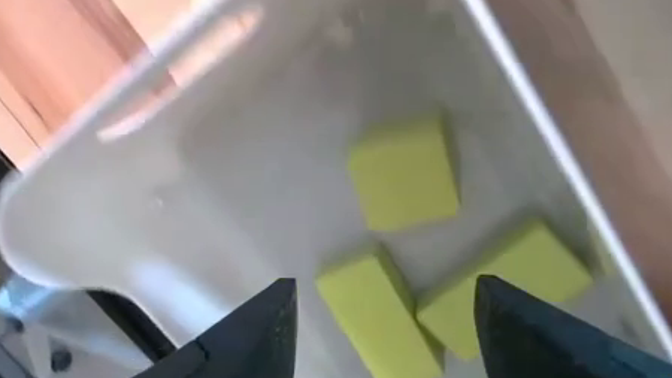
[request] Which side, right or left, should the arm veer to avoid clipping the white bin at (178, 205)?
[reply] right
[request] If pixels are streamed from the bottom row upward, does the cube at (400, 159) arrive before the yellow-green block at (360, 286)?
[reply] no
